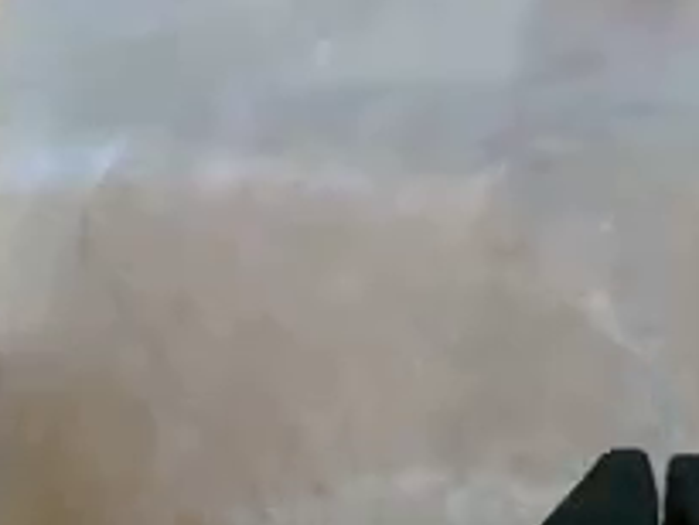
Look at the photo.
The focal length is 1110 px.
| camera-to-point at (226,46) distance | 0.29 meters |
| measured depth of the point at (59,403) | 0.26 meters |
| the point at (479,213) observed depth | 0.25 meters |
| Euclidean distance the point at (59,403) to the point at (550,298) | 0.11 meters |
